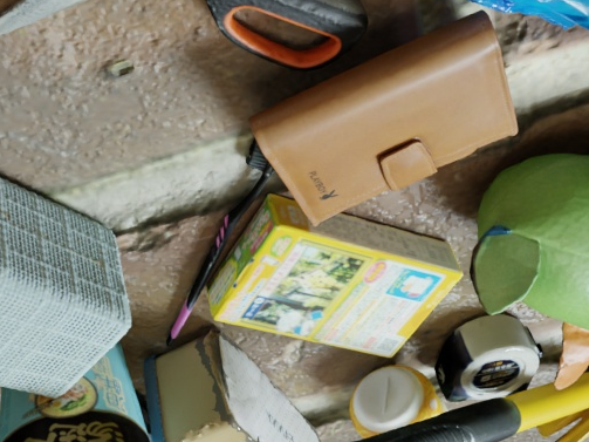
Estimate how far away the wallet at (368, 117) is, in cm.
58.1
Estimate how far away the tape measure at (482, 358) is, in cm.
76.6
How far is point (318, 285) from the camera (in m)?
0.665
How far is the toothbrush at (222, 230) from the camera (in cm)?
65.4
